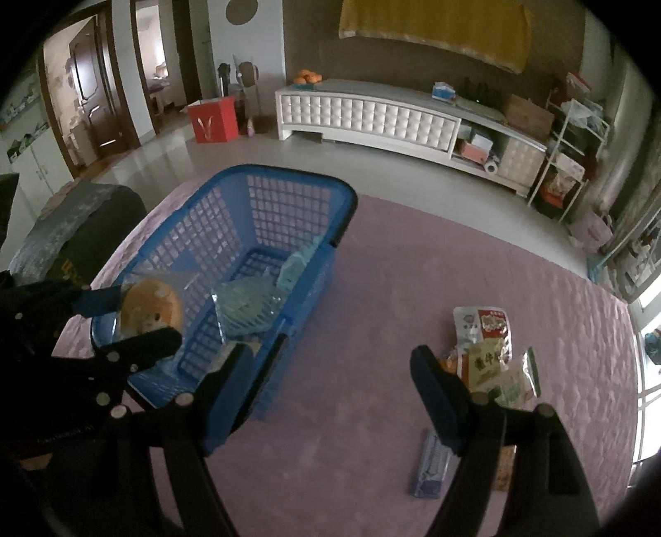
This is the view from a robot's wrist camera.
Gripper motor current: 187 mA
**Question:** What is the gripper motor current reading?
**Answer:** 187 mA

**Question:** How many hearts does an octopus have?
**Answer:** Three hearts

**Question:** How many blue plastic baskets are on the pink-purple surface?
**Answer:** Just one

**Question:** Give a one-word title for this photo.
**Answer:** Groceries

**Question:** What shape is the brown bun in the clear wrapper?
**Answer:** The bun is round.

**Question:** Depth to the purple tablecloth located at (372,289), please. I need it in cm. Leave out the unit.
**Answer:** 32.0

